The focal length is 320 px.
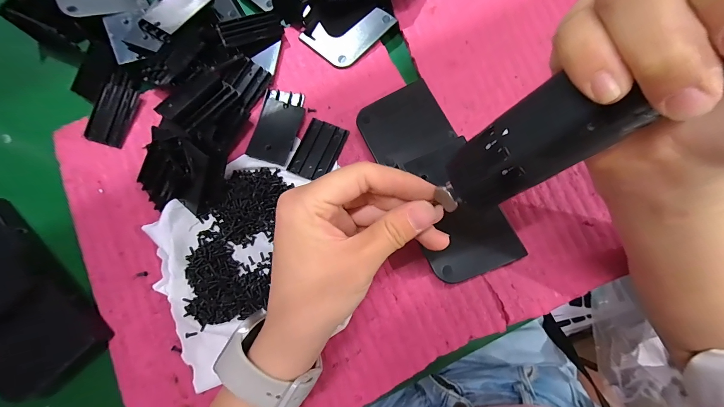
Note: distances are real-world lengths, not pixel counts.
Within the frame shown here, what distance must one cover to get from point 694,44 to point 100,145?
381 mm

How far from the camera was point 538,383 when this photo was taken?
14.44 inches

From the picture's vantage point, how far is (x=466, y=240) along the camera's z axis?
24.4 centimetres

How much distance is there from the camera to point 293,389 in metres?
0.18

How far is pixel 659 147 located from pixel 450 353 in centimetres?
18.9

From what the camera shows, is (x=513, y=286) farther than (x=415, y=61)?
No

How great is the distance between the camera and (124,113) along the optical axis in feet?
0.96

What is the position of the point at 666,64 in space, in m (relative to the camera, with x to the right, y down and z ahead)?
(0.084, -0.038, 0.089)

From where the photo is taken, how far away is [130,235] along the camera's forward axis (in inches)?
10.70

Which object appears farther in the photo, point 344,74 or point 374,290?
point 344,74

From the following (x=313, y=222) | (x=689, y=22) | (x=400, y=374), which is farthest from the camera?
(x=400, y=374)

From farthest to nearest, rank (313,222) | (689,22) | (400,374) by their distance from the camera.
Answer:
1. (400,374)
2. (313,222)
3. (689,22)

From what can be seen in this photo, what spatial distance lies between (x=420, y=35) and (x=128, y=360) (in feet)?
1.21

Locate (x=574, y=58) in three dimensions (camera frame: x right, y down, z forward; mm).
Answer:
(70, -48, 106)

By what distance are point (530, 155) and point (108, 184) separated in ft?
1.06

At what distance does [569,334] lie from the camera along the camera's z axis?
84.2 centimetres

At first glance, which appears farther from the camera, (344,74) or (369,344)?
(344,74)

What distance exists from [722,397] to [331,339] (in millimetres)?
261

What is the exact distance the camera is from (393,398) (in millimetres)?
422

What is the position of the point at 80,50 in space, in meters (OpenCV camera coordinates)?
(-0.263, -0.143, 0.304)

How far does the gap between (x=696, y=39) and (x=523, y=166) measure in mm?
60

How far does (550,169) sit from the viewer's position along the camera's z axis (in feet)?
0.44

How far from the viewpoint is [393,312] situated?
254mm
